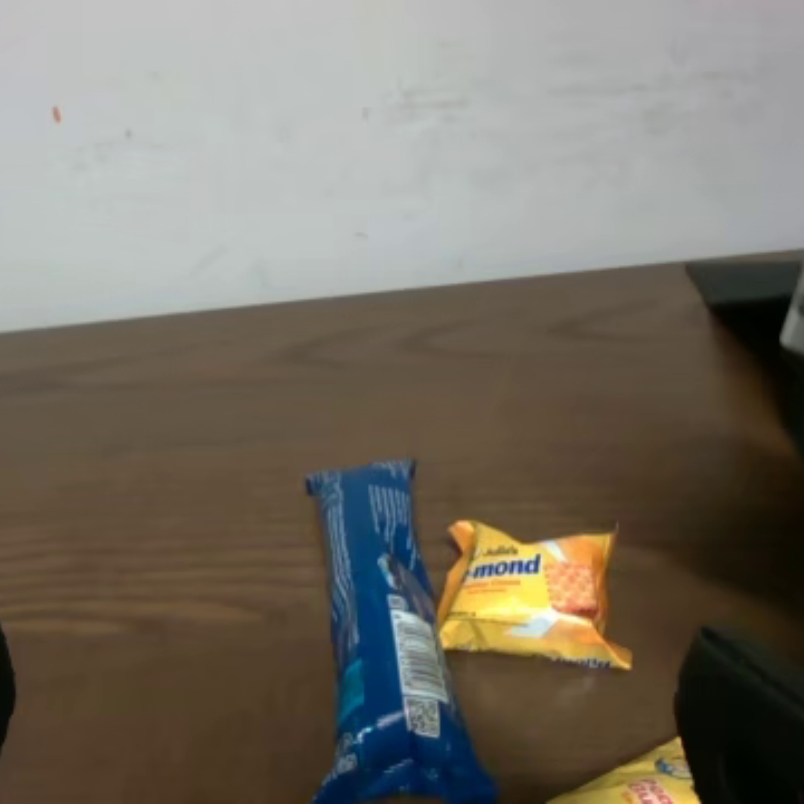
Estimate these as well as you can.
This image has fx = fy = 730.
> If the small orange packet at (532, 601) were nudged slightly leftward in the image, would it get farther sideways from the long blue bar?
No.
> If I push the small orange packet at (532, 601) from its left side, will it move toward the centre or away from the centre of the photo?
Away from the centre.
